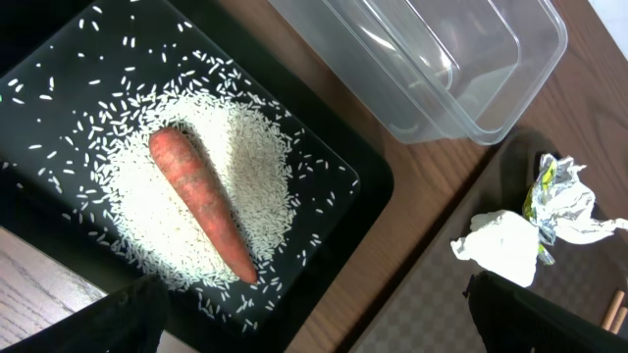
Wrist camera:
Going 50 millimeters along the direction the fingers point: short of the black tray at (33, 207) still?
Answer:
yep
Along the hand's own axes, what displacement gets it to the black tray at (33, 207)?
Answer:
7.3 inches left, 1.5 inches down and 4.2 inches forward
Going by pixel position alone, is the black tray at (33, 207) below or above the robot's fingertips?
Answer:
above
